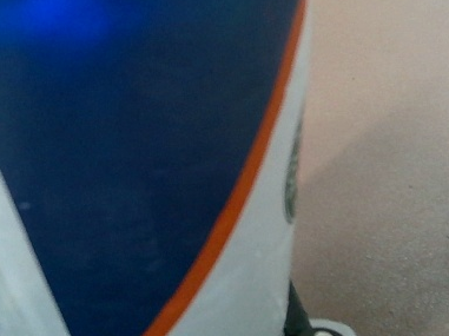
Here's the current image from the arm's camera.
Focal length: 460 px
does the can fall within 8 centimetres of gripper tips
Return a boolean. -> false
